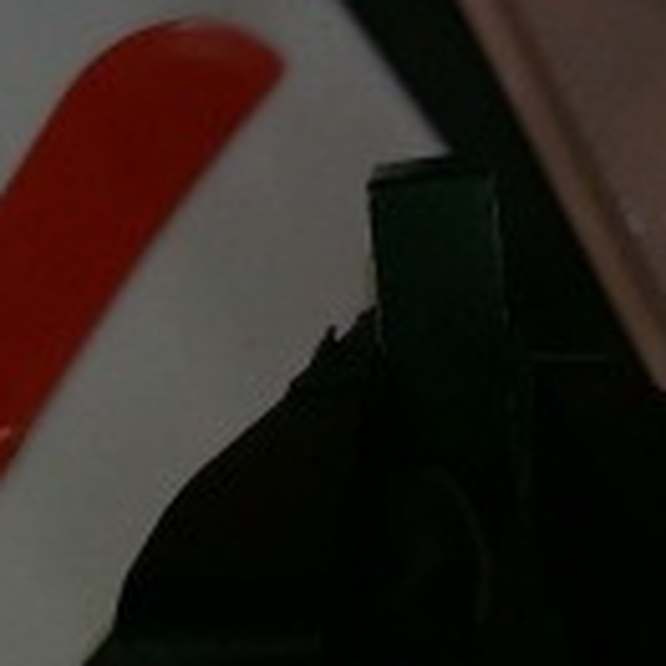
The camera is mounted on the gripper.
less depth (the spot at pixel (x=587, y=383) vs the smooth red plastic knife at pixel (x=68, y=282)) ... the spot at pixel (x=587, y=383)
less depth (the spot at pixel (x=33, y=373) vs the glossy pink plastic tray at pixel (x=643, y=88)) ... the glossy pink plastic tray at pixel (x=643, y=88)
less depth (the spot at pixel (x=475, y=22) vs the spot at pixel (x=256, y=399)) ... the spot at pixel (x=475, y=22)
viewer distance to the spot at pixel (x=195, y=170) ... 0.222 meters
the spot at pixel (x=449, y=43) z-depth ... 0.203 meters
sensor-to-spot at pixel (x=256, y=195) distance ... 0.221 meters
